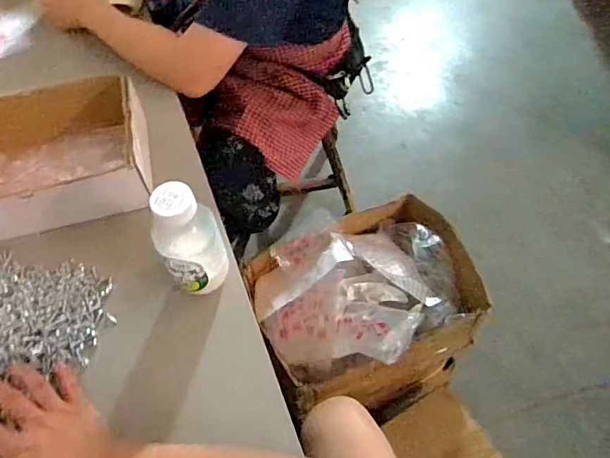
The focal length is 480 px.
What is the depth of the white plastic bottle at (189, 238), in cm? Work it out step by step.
Edges: (164, 182), (209, 293)
Actual span ≈ 12.0 cm
Span in pixels = √((209 - 164)² + (293 - 182)²) = 120 px
Depth = focal length × actual span / span in pixels = 480 × 12.0 / 120 = 48.0 cm
